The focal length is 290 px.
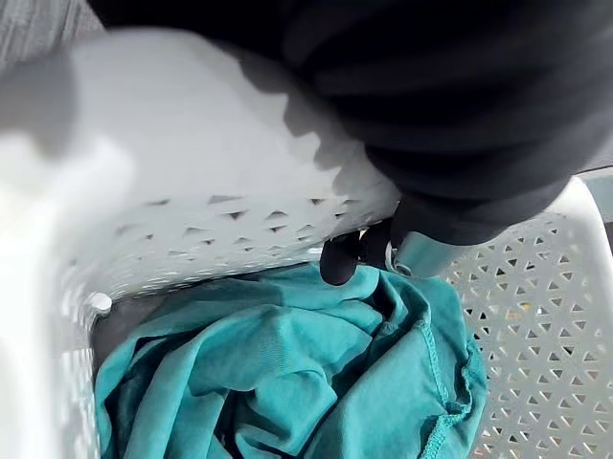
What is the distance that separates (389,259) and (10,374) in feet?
0.314

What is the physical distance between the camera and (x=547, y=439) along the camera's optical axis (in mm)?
180

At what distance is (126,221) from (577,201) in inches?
8.34

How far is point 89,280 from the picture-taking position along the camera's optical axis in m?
0.083

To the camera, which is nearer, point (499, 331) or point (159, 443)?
point (159, 443)

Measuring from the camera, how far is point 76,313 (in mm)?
83

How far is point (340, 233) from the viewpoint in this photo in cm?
10.8

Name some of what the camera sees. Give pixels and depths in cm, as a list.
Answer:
- teal cloth (286, 372): 13.3 cm

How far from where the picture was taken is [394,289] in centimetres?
18.8

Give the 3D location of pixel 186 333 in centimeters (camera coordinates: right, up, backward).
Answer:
(-6.0, -4.5, -13.7)

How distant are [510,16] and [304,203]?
0.049m

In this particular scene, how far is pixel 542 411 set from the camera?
0.600 feet

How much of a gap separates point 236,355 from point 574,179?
198 mm

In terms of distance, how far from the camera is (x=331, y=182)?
6.6 centimetres

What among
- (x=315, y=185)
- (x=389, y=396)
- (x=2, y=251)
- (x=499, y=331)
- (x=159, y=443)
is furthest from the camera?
(x=499, y=331)

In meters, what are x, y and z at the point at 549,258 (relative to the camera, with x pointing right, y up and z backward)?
(0.148, -0.012, -0.181)

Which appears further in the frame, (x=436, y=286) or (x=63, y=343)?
(x=436, y=286)

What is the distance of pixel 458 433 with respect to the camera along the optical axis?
0.174 m
